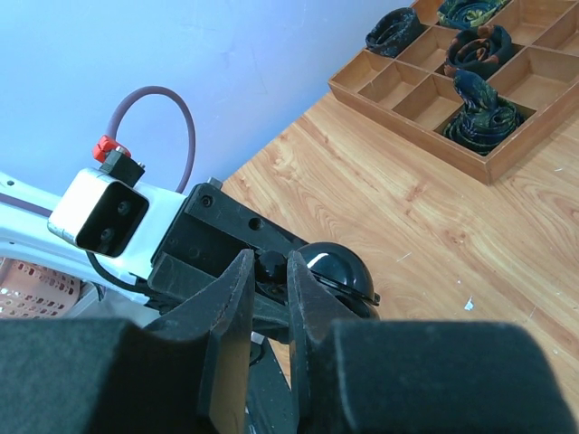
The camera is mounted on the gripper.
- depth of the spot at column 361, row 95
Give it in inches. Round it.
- 23 inches
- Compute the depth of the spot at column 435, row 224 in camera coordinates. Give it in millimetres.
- 445 millimetres
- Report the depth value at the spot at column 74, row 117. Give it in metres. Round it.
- 0.58 metres
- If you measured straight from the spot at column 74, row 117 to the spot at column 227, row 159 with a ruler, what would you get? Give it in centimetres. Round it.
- 28 centimetres
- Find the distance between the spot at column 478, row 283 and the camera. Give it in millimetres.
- 384 millimetres
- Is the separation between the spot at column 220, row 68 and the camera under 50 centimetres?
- no
